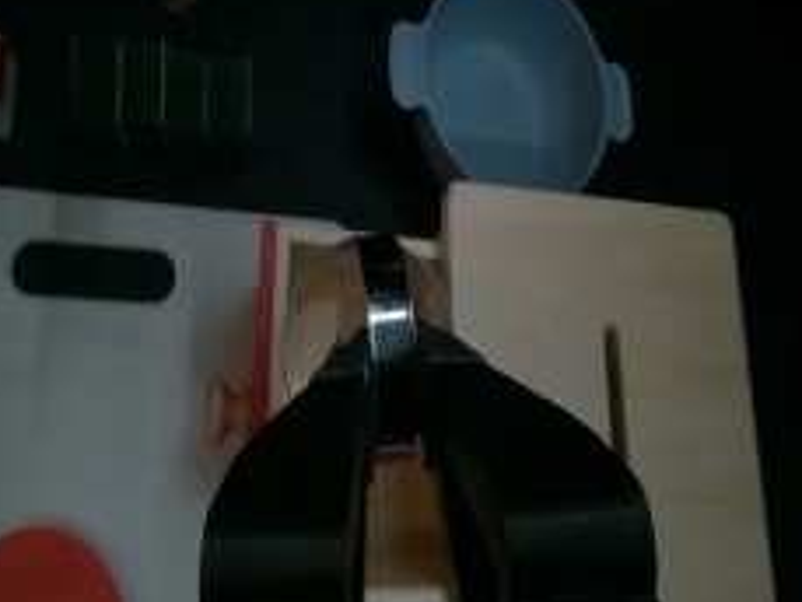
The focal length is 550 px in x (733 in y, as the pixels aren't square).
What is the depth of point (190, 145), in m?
0.29
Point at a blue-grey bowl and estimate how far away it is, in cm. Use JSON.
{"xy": [513, 78], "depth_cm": 36.5}
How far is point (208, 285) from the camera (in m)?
0.30
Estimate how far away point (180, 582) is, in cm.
27.5
